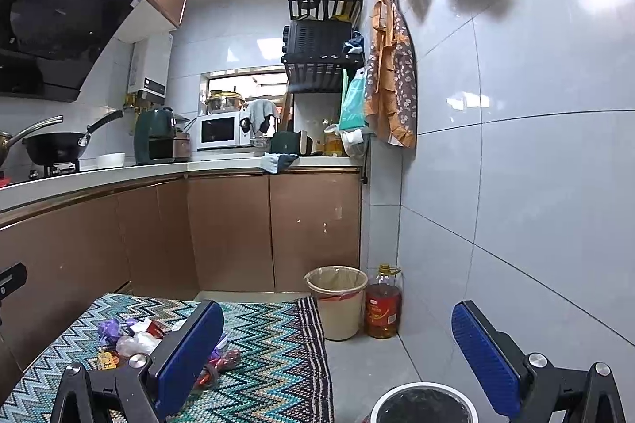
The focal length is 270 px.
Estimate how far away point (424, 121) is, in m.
0.882
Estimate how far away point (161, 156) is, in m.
1.253
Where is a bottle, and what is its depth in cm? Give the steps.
Position in the image: (382, 295)
Endpoints: (365, 301), (401, 302)
Apparent span = sqrt((401 - 365)^2 + (302 - 301)^2) = 36 px
Real span: about 16.0 cm
Distance = focal length * real span / apparent span = 270 * 16.0 / 36 = 120.0 cm
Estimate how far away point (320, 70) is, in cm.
126.8
